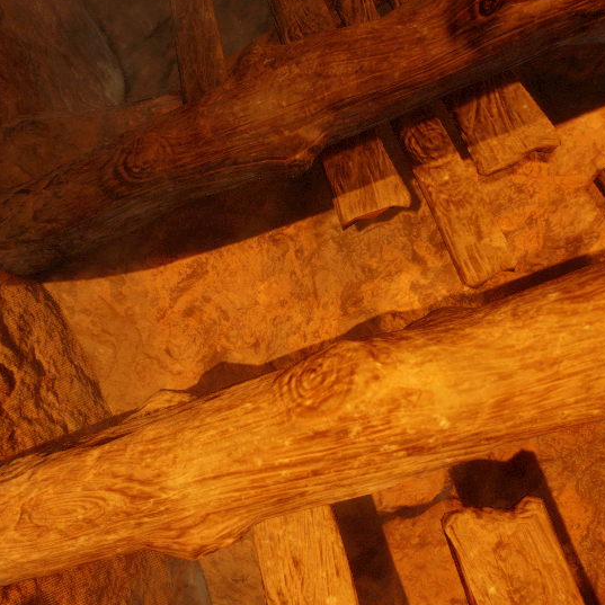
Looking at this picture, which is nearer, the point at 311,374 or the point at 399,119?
the point at 311,374

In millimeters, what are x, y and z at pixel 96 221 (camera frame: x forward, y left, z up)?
(1402, 786, 304)

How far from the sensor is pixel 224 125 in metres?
1.26

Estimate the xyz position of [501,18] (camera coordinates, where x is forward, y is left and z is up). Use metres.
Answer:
(1.10, -0.58, 0.82)

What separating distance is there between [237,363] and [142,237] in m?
0.73

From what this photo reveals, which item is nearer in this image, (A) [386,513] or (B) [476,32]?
(B) [476,32]

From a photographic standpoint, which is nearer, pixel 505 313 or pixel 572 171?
pixel 505 313

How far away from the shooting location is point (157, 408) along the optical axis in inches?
40.3

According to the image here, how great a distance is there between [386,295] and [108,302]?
1.31 m

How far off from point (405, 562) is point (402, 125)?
1751 mm

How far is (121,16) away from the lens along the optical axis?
3108 mm

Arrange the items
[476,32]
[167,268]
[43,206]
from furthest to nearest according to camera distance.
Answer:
[167,268], [43,206], [476,32]

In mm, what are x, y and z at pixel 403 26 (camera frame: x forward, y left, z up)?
(1194, -319, 863)

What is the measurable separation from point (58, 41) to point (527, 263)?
3128mm

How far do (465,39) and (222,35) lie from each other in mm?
2477

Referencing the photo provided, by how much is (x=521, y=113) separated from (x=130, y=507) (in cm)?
168

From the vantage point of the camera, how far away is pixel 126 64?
122 inches

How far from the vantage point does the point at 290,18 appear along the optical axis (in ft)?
5.93

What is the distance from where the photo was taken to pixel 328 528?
38.1 inches

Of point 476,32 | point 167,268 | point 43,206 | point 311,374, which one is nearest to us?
point 311,374

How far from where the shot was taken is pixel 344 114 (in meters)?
1.27

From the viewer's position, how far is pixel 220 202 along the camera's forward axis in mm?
1737

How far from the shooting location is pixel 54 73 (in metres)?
2.27
